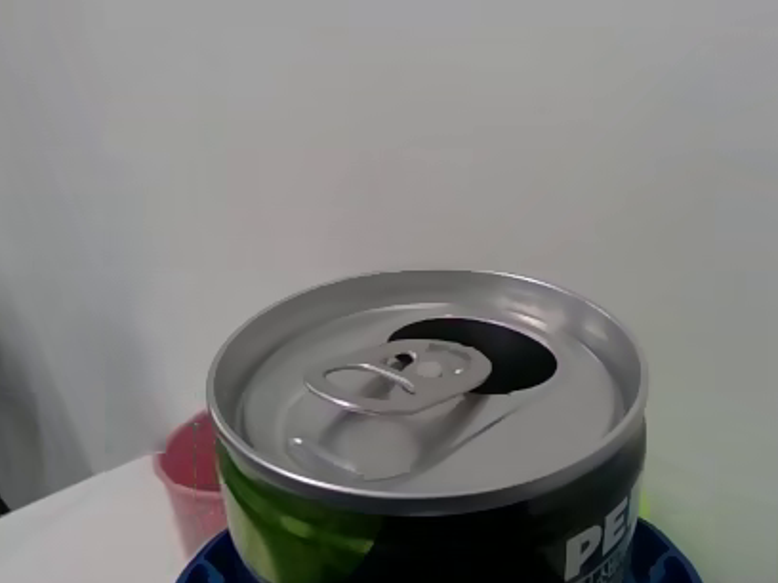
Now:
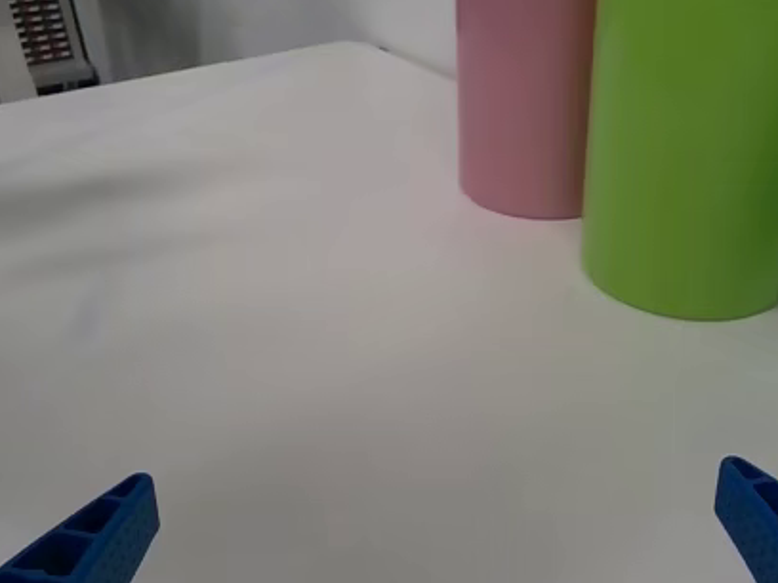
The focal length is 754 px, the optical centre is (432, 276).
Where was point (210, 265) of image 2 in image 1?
out of view
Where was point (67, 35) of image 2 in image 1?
out of view
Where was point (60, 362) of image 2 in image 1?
out of view
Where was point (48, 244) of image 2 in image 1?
out of view
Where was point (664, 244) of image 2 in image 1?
out of view
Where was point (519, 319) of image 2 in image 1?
out of view
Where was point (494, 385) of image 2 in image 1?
out of view
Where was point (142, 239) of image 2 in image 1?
out of view
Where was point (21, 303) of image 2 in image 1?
out of view
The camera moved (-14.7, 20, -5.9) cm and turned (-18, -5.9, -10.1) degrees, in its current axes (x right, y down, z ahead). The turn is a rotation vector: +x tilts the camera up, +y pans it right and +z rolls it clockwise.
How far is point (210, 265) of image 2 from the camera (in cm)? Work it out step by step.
Same point in image 1: out of view, so can't triangulate
Depth by eye ≈ 56.9 cm
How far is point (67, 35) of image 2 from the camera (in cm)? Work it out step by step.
Same point in image 1: out of view, so can't triangulate
Depth by eye ≈ 241.2 cm
